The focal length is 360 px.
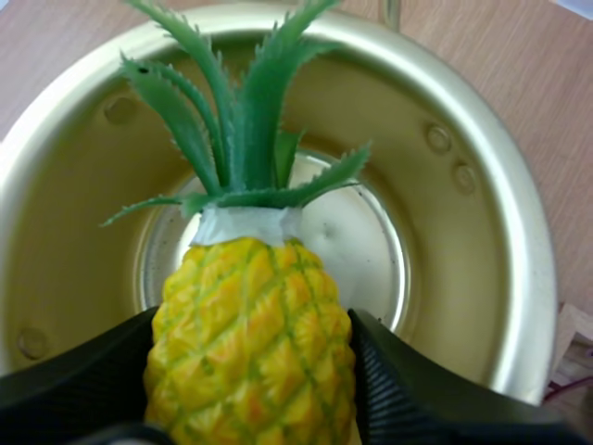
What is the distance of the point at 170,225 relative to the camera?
0.546 ft

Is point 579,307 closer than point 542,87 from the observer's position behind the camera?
Yes

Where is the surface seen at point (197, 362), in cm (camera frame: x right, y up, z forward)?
(-2.2, -3.0, 7.8)

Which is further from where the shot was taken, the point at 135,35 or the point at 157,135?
the point at 157,135

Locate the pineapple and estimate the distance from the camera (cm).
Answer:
[250,342], 7.8 cm

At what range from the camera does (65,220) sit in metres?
0.124

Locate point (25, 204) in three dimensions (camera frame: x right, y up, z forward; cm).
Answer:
(-8.3, 0.7, 10.8)

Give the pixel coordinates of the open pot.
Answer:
(481, 140)

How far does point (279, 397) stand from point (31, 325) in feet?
0.278

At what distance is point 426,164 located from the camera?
0.127 meters

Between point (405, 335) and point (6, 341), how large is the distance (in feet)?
0.456

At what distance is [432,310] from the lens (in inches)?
5.41

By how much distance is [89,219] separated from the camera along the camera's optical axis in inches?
5.27

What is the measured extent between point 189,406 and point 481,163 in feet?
0.320

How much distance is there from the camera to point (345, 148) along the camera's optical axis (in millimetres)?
158

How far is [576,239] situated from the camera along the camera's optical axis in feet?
0.542

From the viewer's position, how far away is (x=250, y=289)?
8.3cm

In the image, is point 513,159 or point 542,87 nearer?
point 513,159

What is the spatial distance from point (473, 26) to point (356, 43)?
122 mm
